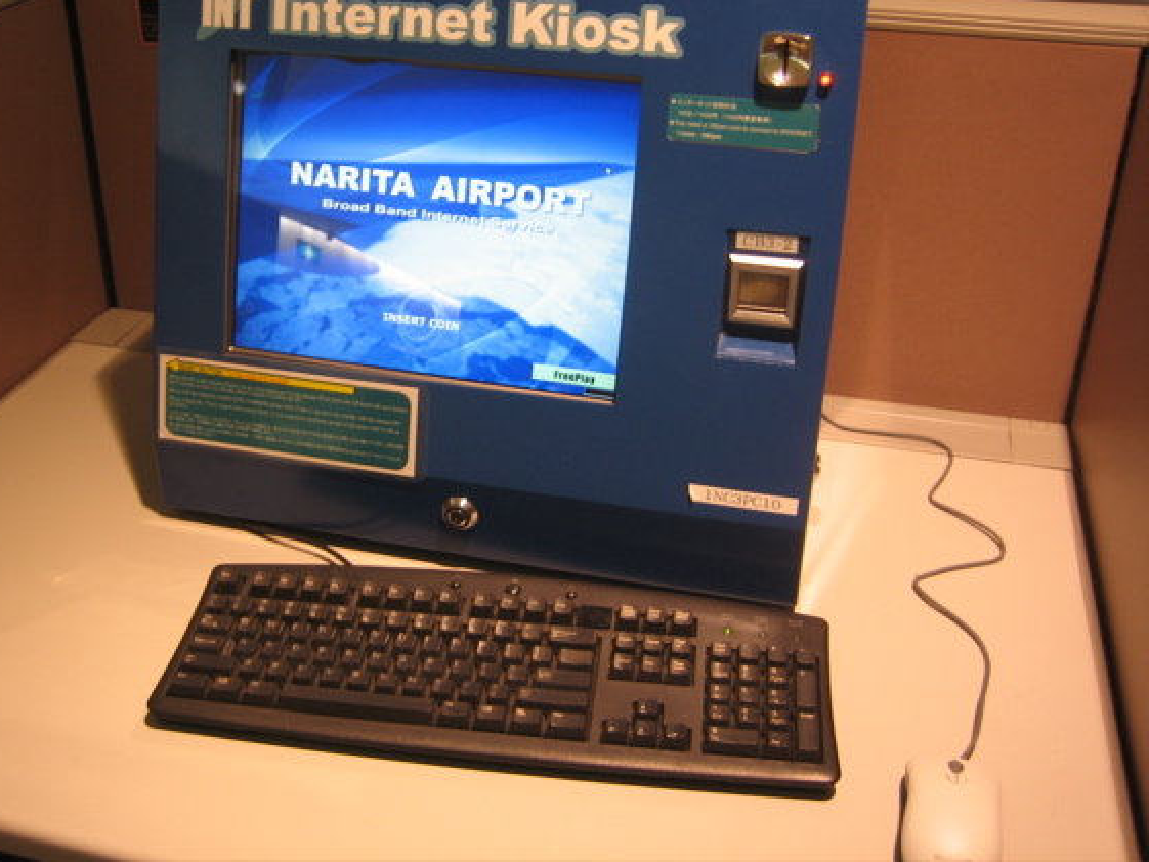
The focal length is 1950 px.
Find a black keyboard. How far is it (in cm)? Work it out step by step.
Location: (511, 676)
Edge pixels: (185, 645), (824, 701)
Span in the image = √((824 - 185)² + (701 - 645)²) = 641 px
True span ≈ 43.3 cm
Distance from the camera = focal length · true span / span in the image = 1950 · 43.3 / 641 = 131.7 cm
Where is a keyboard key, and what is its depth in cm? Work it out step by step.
Location: (357, 705)
Edge pixels: (277, 697), (433, 713)
Span in the image = √((433 - 277)² + (713 - 697)²) = 157 px
True span ≈ 10.4 cm
Distance from the camera = focal length · true span / span in the image = 1950 · 10.4 / 157 = 129.2 cm
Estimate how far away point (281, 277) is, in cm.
144.2
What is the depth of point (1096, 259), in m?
1.559
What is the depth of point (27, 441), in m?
1.592
